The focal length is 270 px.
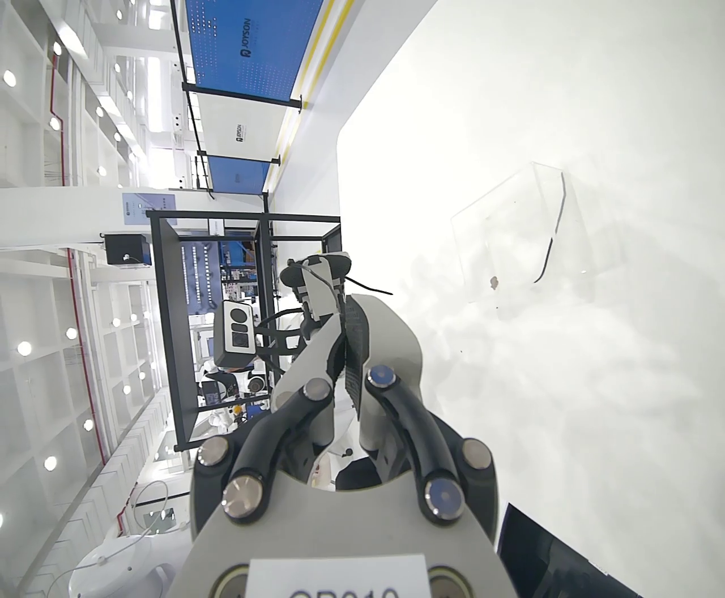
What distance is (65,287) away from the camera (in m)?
3.478

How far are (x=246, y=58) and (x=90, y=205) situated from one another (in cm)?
265.0

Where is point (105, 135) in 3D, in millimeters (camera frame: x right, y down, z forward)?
(-3857, -2499, 3969)

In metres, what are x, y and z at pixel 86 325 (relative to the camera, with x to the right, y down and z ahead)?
(-3.613, 0.422, 3.557)

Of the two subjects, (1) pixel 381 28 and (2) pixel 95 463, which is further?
(2) pixel 95 463

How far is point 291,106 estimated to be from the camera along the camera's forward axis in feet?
8.979

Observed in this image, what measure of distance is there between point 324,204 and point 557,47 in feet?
7.548

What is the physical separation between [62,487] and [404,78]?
16.194ft

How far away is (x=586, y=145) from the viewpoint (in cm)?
19.7

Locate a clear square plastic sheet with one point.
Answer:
(510, 225)

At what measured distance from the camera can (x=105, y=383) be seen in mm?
3678

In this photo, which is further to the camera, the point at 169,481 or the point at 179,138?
the point at 179,138

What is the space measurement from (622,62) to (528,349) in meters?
0.240

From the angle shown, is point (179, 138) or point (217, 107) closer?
point (217, 107)

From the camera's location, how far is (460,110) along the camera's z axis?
1.022ft

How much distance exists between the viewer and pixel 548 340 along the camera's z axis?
24.2cm

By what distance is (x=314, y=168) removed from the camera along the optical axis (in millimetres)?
2591

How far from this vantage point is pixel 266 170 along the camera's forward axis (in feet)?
12.912
